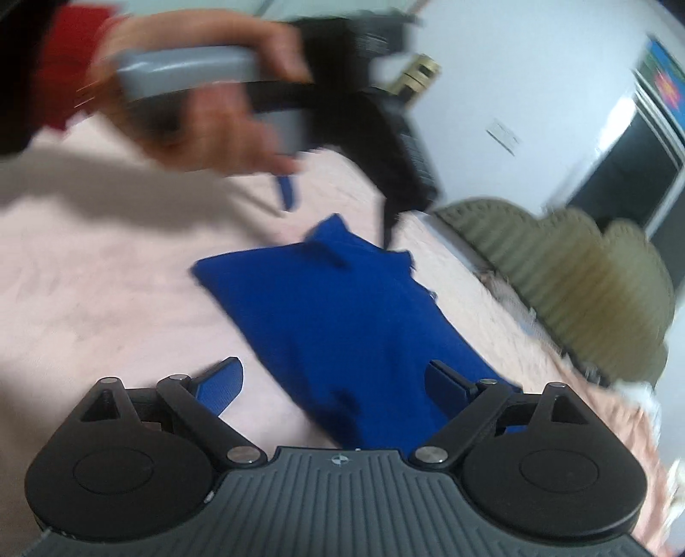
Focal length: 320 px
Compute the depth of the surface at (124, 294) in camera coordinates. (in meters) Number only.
0.121
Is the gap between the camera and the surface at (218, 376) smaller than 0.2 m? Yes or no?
Yes.
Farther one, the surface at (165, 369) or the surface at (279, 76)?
surface at (279, 76)
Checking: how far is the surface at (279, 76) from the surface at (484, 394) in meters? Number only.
0.165
